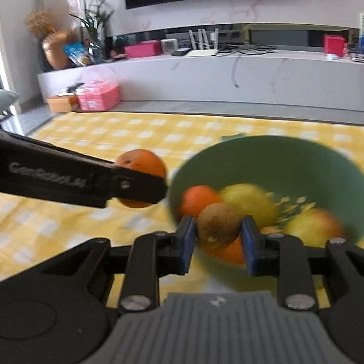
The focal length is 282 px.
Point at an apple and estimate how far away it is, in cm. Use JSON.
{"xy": [315, 225], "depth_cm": 23.0}
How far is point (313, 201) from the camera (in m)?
0.314
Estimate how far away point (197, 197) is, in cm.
24.5
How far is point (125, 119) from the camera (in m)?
0.618
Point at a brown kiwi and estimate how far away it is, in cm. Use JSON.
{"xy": [218, 226], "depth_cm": 13.6}
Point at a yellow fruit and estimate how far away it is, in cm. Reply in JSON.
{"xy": [249, 204], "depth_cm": 26.2}
